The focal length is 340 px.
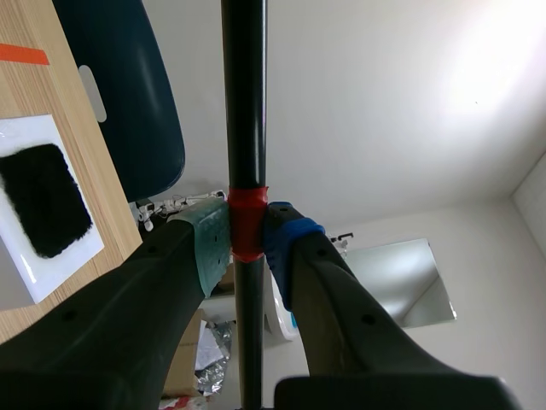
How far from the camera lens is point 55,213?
30.9 centimetres

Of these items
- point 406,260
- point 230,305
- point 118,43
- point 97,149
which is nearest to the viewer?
point 97,149

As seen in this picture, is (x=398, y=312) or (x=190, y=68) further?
(x=398, y=312)

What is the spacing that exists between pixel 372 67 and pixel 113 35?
110.0 cm

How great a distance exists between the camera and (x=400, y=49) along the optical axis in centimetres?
135.7

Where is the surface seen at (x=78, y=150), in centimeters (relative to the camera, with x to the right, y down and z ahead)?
(-29.7, -7.8, 49.0)

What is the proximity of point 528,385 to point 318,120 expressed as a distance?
6.953ft

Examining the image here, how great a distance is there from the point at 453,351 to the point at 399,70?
1897 millimetres

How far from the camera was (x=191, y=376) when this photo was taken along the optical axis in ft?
5.981

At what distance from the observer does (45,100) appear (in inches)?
17.45

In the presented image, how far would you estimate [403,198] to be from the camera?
243.3 centimetres

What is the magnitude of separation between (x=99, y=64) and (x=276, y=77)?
88.2cm

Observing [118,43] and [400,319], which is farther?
[400,319]

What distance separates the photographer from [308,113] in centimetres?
160.1

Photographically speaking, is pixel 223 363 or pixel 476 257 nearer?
pixel 223 363

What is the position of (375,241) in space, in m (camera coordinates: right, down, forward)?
(0.782, 0.305, 2.676)

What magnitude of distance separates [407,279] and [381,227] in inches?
17.67

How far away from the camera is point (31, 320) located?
362 millimetres

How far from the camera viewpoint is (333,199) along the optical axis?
232.9 cm

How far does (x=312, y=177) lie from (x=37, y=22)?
5.593 ft

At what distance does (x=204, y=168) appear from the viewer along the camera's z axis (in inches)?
73.51

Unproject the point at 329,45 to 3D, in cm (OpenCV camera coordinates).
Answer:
(20.3, -61.9, 130.5)

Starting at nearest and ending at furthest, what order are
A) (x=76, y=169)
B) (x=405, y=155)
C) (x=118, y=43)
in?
(x=76, y=169) < (x=118, y=43) < (x=405, y=155)
